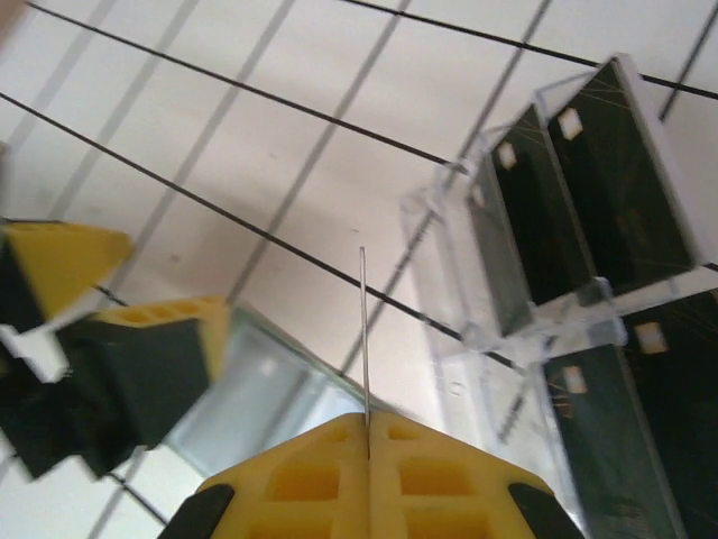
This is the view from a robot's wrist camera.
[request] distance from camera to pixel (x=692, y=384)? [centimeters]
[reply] About 15.5 cm from the camera.
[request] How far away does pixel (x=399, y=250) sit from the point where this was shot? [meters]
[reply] I'd say 0.293 m.
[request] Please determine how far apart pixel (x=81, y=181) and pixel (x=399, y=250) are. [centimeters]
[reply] I get 29.5 cm.
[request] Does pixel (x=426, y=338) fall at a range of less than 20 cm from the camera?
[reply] Nope.
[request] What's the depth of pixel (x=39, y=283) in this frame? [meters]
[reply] 0.237 m from the camera.
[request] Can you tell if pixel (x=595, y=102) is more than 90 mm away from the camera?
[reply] Yep.
